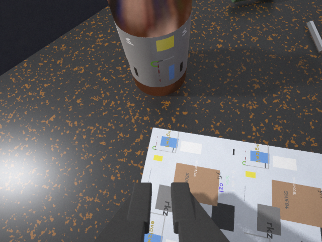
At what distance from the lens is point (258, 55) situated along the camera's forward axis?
0.185 metres

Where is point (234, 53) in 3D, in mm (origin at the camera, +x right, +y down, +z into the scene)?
(72, -66, 187)

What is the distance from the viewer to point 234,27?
0.658 ft

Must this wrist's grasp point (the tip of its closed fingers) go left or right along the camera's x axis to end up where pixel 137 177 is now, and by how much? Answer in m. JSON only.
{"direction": "left", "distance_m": 0.018}

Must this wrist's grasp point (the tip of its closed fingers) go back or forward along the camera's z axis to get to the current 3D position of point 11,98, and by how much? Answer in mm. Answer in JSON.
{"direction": "forward", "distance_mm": 81}

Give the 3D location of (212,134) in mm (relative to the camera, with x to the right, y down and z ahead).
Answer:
(43, 11, 158)

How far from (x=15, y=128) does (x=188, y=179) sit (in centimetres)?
15.9

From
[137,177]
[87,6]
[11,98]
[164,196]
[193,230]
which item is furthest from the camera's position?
[87,6]

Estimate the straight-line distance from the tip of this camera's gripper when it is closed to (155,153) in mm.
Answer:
38

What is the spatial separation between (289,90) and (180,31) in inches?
4.60

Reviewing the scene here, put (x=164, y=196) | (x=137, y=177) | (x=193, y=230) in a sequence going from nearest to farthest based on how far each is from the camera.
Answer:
(x=193, y=230), (x=164, y=196), (x=137, y=177)

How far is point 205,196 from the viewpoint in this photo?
0.126m

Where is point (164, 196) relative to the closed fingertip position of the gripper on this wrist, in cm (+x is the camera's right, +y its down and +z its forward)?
(0.2, 1.4, 2.4)

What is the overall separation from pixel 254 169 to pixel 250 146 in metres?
0.016

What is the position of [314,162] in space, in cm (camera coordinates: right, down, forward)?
(10.5, 2.8, 13.0)

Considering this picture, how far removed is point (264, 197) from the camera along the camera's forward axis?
124 mm

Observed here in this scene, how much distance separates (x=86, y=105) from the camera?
17.6 centimetres

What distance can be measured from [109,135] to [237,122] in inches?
4.30

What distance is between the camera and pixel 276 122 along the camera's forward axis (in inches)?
6.21

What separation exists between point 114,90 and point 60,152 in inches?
2.82

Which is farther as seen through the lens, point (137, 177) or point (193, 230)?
point (137, 177)

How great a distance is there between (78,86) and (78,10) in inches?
13.77

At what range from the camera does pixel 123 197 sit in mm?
143

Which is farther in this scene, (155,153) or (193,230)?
(155,153)

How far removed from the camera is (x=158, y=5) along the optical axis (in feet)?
0.320

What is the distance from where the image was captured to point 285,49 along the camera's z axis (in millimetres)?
185

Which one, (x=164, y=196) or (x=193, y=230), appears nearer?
(x=193, y=230)
